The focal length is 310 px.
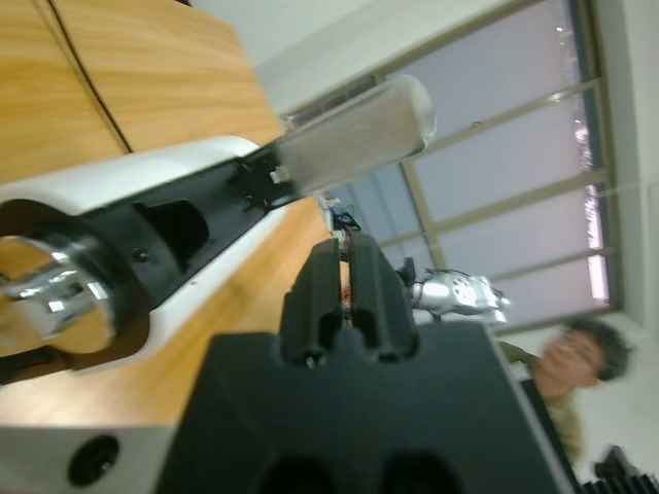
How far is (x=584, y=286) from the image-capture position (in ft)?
7.818

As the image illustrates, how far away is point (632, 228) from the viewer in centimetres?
196.1

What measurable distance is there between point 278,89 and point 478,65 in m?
1.296

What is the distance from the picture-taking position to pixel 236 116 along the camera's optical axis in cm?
69.7

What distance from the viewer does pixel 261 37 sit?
1929 millimetres

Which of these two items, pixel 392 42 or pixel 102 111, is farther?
pixel 392 42

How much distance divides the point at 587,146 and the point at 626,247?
0.756 metres

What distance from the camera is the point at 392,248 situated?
2.542 metres

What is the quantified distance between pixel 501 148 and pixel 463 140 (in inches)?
10.35

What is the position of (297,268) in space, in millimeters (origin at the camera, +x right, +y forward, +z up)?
(-99, 769, -3)

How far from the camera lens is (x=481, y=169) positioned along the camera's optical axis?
7.139ft

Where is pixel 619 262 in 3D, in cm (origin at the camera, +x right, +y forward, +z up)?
(207.8, 221.2, 2.9)

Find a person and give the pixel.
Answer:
(571, 360)

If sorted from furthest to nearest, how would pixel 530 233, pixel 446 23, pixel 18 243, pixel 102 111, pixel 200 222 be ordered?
pixel 530 233, pixel 446 23, pixel 102 111, pixel 200 222, pixel 18 243

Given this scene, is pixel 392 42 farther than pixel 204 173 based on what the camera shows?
Yes

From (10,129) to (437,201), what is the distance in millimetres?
2336

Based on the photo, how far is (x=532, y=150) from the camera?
2072 mm

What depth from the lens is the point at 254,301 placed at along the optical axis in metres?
0.567
